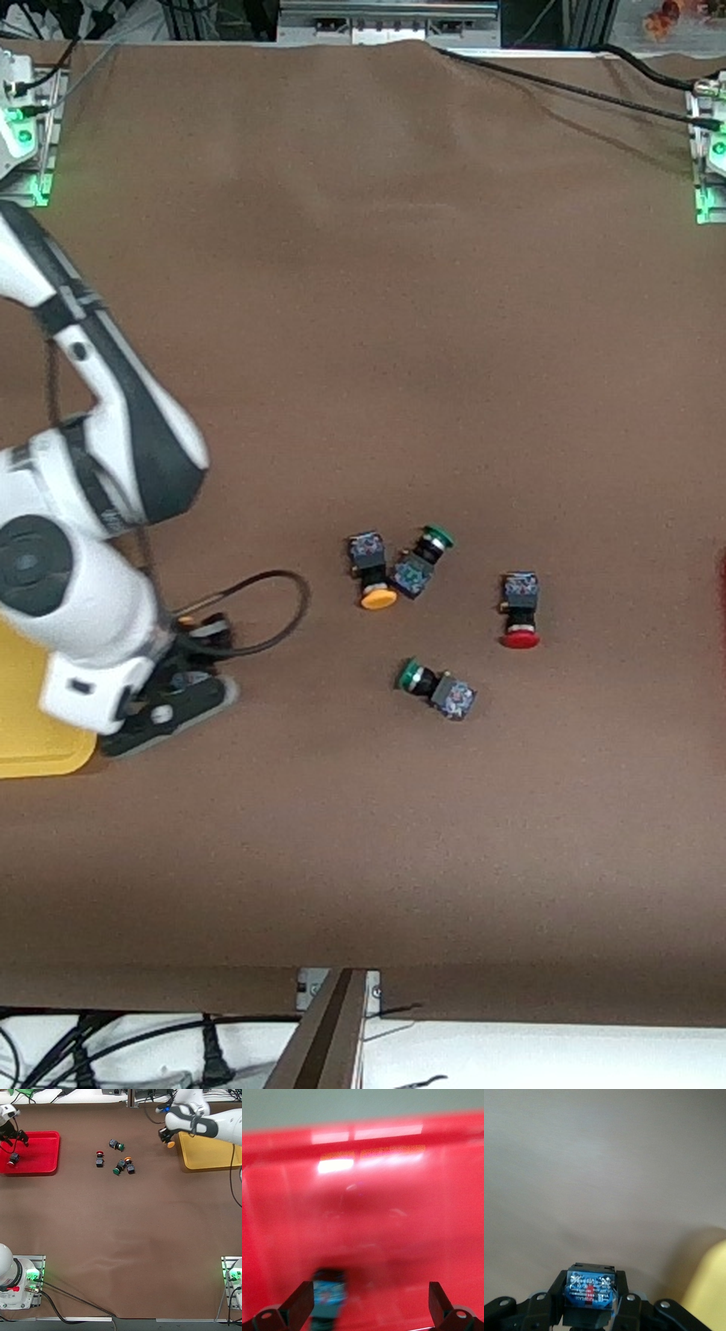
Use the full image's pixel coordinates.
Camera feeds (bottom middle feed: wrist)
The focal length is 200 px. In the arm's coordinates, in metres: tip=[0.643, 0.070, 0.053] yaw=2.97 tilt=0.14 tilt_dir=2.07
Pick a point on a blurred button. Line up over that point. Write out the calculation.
Blurred button: pixel (328, 1295)
Where the gripper would land: (370, 1256)
Error right in the image ≈ -0.043 m
Error up in the image ≈ -0.026 m
Image right, in the arm's axes = (cos(yaw), sin(yaw)) = (cos(2.97), sin(2.97)) = (-0.985, 0.171)
Image up, in the arm's axes = (-sin(yaw), cos(yaw)) = (-0.171, -0.985)
Move = error right × image right + error up × image up = -0.043 × (-0.985, 0.171) + (-0.026) × (-0.171, -0.985) = (0.047, 0.018) m
Target = tip + move = (0.643, 0.070) + (0.047, 0.018) = (0.690, 0.088) m
Length of the move = √(0.047² + 0.018²) = 0.050 m
Lined up already (within 0.02 m)? 0.050 ≥ 0.02, so no
